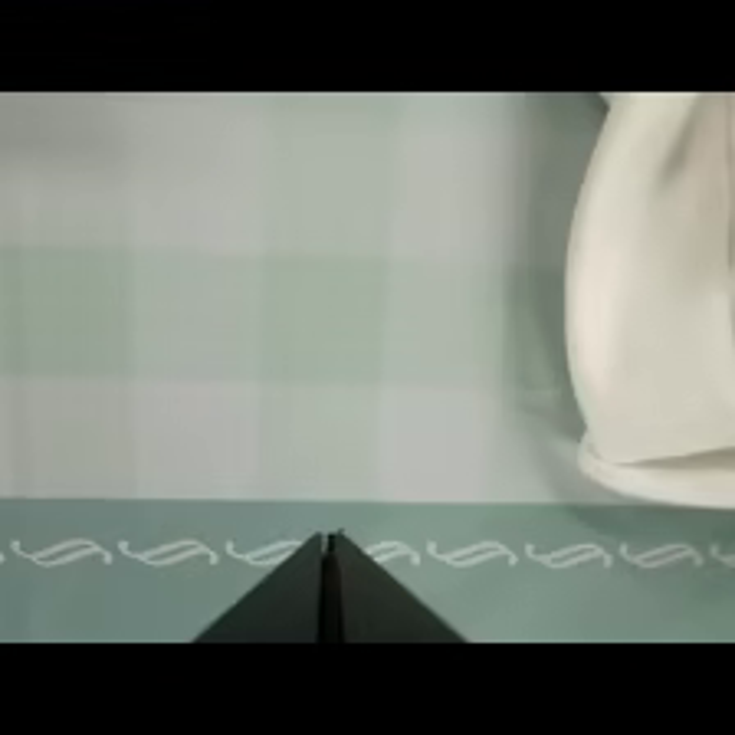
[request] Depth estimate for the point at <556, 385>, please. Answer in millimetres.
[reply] approximately 264 millimetres
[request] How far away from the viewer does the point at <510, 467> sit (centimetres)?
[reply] approximately 27.0 centimetres
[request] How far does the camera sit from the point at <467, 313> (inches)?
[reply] approximately 10.0 inches
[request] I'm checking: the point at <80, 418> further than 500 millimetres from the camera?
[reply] no
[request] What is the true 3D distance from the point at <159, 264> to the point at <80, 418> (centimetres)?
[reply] approximately 5.8 centimetres
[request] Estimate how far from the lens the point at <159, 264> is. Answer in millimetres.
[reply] approximately 238 millimetres
